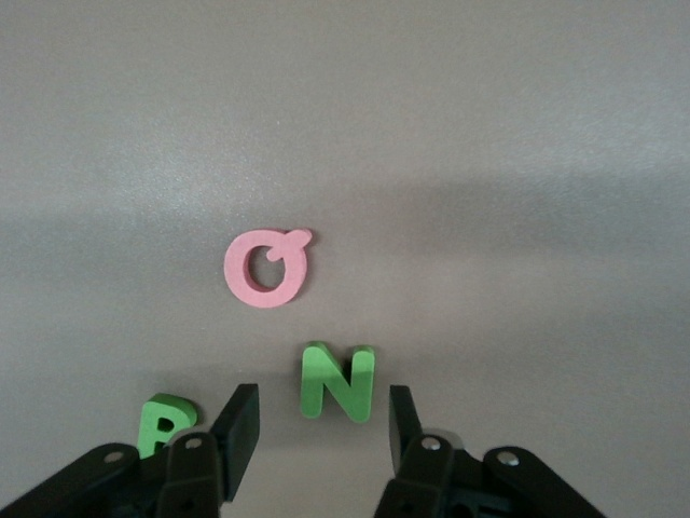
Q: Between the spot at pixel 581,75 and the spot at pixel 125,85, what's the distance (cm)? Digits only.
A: 18
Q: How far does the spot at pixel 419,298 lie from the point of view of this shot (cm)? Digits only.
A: 17
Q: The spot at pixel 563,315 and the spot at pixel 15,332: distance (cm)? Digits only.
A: 24
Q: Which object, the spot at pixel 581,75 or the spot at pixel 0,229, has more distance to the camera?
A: spot at pixel 0,229
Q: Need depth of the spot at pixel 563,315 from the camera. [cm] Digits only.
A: 17
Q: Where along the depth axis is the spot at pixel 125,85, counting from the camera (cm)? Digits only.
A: 17
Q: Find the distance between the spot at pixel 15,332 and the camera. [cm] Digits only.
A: 19
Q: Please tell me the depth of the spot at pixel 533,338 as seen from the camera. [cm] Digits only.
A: 17
